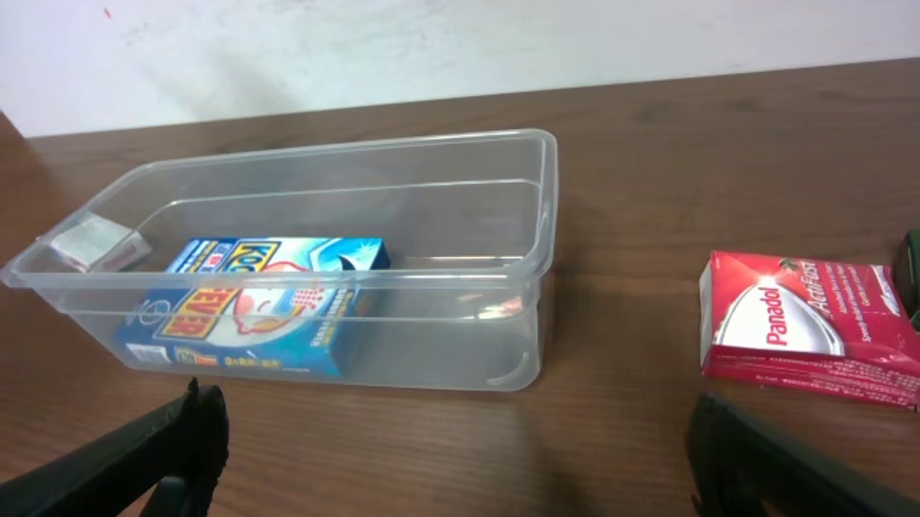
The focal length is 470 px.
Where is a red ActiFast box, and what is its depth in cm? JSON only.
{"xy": [807, 329], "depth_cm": 21.8}
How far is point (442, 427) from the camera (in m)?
0.251
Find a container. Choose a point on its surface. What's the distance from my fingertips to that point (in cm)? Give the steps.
Where the fingertips would meet: pixel (455, 427), depth ≈ 9.5 cm
Container: pixel (452, 194), depth ≈ 31.7 cm
Ahead = object depth − fingertip depth = 31.7 − 9.5 = 22.2 cm
Right of the fingertips ≈ -0.2 cm
Down from the fingertips ≈ -7.7 cm
Total distance = √(ahead² + right² + down²) = √(22.2² + (-0.2)² + (-7.7)²) = 23.5 cm
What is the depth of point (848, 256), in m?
0.286
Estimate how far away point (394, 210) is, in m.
0.337
